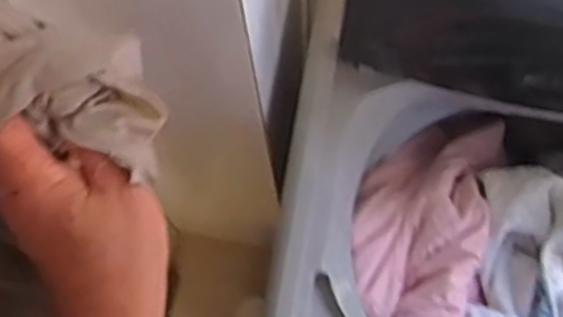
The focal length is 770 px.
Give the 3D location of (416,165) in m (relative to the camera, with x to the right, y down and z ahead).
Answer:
(0.155, 0.008, 0.880)

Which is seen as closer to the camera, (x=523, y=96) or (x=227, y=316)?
(x=523, y=96)

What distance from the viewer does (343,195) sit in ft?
2.61

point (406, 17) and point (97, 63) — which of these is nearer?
point (97, 63)

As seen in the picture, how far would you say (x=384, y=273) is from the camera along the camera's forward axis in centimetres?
82.6

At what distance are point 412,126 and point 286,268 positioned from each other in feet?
0.78

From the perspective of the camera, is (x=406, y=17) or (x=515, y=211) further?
(x=515, y=211)

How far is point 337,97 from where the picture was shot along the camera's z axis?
0.78 m

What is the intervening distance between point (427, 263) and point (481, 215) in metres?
0.08

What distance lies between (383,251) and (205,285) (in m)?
0.86

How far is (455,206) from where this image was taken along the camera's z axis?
2.683 ft

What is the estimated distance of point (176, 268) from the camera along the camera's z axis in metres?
1.63

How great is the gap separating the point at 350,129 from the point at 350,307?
0.587 feet

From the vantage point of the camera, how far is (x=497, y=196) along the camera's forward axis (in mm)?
819

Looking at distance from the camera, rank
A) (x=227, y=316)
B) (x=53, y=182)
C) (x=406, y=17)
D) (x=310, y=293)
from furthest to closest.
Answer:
(x=227, y=316) > (x=310, y=293) > (x=406, y=17) > (x=53, y=182)

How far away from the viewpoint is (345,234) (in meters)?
0.79

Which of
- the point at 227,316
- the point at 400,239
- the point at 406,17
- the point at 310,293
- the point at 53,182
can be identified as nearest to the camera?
the point at 53,182

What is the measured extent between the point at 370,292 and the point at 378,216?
0.08 m

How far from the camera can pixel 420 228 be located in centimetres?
81.2

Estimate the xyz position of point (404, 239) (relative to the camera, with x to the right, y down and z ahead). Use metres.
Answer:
(0.132, 0.086, 0.820)

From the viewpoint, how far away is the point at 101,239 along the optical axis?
0.39 meters

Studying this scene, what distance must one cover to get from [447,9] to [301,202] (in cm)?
23.4

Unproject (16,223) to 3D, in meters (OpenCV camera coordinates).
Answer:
(-0.131, 0.032, 0.389)
